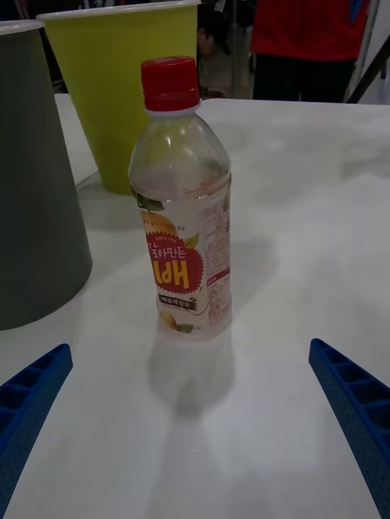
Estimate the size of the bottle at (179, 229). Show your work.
Actual size ≈ 19.9 cm
Endpoints: (179, 57), (180, 332)
Apparent size = √((180 - 179)² + (332 - 57)²) = 275 px
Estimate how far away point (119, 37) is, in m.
0.350
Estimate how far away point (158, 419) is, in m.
0.232
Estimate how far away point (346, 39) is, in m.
1.221
